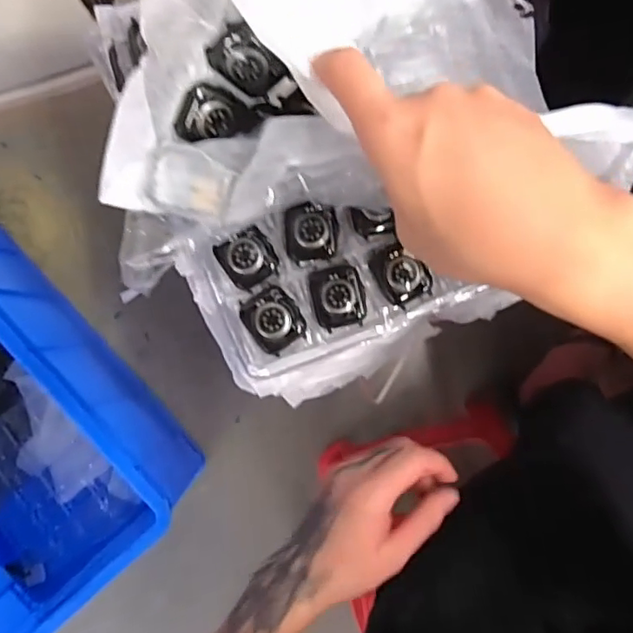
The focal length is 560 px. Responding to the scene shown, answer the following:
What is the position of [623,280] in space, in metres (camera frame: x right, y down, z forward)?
(0.112, -0.013, 0.199)

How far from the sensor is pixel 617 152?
0.333 meters

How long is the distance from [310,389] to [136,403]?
485 mm

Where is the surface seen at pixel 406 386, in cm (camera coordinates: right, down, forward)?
(16.8, 12.9, 103.3)

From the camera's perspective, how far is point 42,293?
0.910 metres

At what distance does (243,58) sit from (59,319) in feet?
2.252

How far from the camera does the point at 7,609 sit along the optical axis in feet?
3.029

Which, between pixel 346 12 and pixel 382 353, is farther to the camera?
pixel 382 353

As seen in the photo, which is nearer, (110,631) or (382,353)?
(382,353)

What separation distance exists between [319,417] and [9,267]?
562mm

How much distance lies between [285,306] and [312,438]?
67.0 centimetres

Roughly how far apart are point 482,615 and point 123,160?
41.1 cm

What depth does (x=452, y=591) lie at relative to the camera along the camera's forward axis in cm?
44.0

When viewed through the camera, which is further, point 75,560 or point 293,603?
point 75,560

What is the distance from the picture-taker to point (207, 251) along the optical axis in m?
0.411

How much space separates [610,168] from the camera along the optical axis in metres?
0.341

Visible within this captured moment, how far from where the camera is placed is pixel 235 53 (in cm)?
32.6

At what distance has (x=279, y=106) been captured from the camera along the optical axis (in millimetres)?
361

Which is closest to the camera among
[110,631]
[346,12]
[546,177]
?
[546,177]

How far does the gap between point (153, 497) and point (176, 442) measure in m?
0.199

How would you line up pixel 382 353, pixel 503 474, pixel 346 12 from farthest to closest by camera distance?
pixel 382 353 → pixel 503 474 → pixel 346 12

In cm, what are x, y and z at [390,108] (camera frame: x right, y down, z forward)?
(3.1, -8.6, 22.8)

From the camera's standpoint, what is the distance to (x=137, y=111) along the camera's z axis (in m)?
0.335
